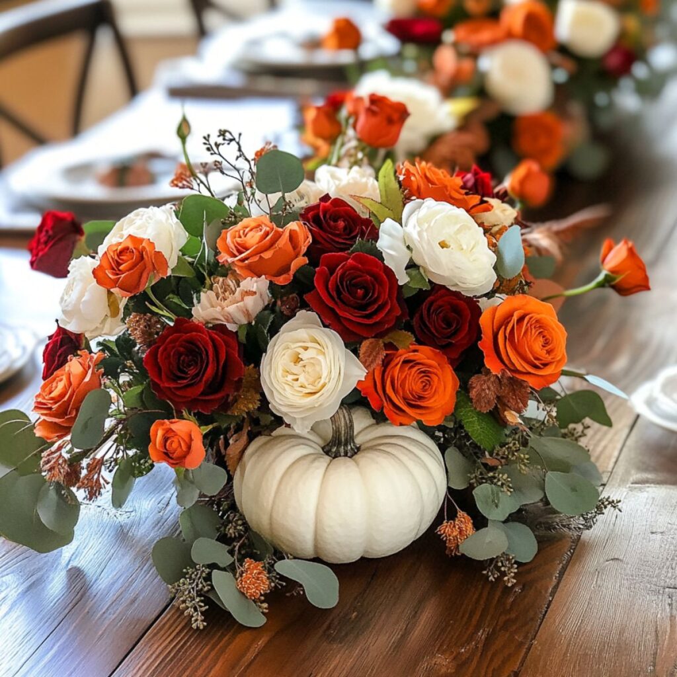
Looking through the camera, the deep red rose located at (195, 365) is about 0.93 m away.
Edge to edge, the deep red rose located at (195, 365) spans 0.07 m.
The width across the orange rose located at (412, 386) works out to 0.07 m.
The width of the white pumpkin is 0.15 m.
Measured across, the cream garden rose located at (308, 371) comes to 0.07 m.
